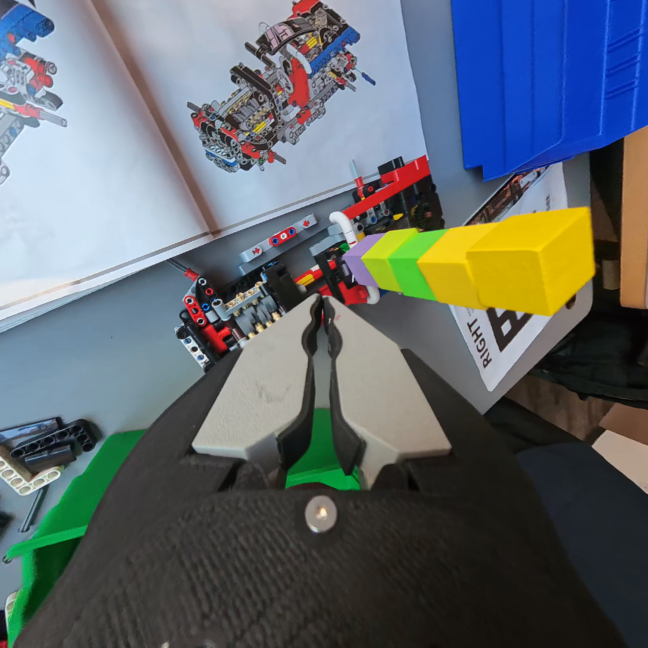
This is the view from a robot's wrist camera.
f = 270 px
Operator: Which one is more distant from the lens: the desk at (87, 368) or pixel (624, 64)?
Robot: It would be pixel (624, 64).
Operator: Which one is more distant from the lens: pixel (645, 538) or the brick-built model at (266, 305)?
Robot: It would be pixel (645, 538).
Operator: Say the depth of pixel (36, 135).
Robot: 14 cm or so.
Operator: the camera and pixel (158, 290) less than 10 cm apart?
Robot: no
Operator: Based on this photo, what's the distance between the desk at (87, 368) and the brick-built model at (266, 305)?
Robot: Straight line: 13 cm.
